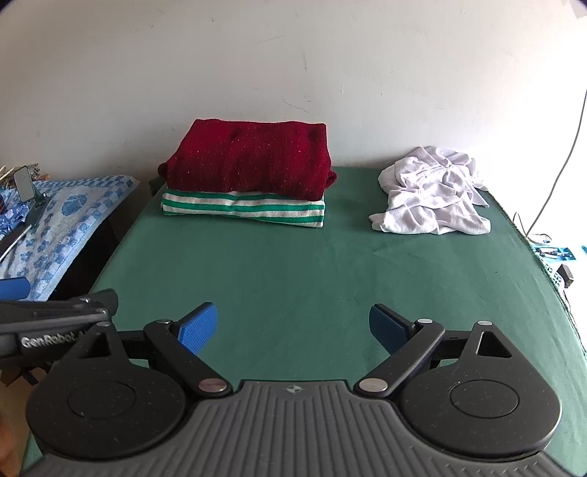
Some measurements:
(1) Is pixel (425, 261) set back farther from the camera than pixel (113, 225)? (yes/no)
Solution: no
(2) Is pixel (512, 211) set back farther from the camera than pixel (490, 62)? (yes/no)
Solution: yes
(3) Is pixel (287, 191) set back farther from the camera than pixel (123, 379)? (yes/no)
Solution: yes
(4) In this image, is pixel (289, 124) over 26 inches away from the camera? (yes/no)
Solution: no
